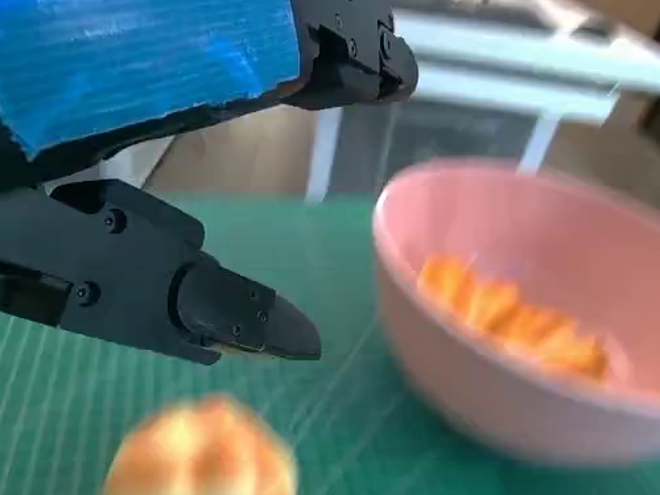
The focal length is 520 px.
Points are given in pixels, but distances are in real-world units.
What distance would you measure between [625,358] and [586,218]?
0.294 ft

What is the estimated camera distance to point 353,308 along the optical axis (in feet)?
1.141

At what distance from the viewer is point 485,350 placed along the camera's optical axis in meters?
0.209

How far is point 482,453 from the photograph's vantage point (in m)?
0.274

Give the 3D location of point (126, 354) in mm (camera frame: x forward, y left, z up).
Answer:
(279, 111, -58)

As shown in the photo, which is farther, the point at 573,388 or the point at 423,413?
the point at 423,413

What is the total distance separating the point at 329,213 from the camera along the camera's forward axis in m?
0.436

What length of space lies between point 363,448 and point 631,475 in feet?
0.470

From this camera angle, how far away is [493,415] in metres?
0.229

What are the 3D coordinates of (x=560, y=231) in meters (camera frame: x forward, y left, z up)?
(0.345, -0.152, 0.011)

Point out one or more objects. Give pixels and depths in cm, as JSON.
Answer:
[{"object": "bun", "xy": [203, 477], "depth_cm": 18.5}]

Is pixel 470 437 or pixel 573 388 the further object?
pixel 470 437

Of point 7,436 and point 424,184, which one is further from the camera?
point 424,184

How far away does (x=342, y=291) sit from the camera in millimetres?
360

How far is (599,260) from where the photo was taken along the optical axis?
334mm

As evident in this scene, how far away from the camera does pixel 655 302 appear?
1.003 ft

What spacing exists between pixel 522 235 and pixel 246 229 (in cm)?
19.8

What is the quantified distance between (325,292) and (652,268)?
0.658 ft
